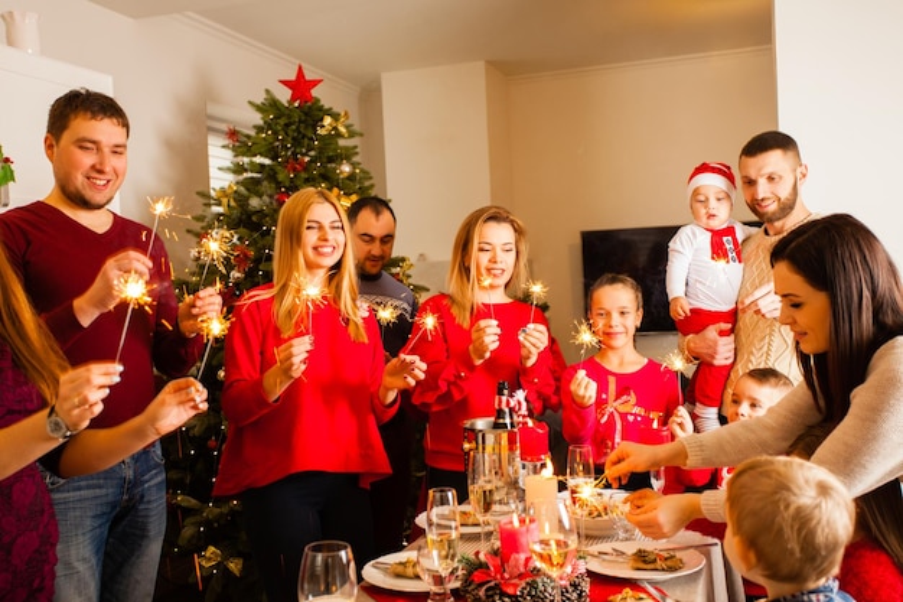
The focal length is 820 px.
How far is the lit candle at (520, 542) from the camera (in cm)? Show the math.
Edge pixels: (507, 517), (507, 562)
True size ≈ 9.1 cm
Size in the image = 562 - 517 = 45 px
Distance = focal length · true size / size in the image = 820 · 9.1 / 45 = 165.8 cm
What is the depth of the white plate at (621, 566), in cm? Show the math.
Edge pixels: (586, 558), (705, 564)
True size ≈ 26.9 cm
Size in the image = √((705 - 586)² + (564 - 558)²) = 119 px
Distance = focal length · true size / size in the image = 820 · 26.9 / 119 = 185.4 cm
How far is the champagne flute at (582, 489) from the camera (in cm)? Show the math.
Edge pixels: (581, 445), (580, 544)
True size ≈ 26.8 cm
Size in the image = √((581 - 580)² + (544 - 445)²) = 99 px
Distance = focal length · true size / size in the image = 820 · 26.8 / 99 = 222.0 cm
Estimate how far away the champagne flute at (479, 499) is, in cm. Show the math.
Edge pixels: (483, 451), (483, 549)
True size ≈ 24.6 cm
Size in the image = 549 - 451 = 98 px
Distance = focal length · true size / size in the image = 820 · 24.6 / 98 = 205.8 cm
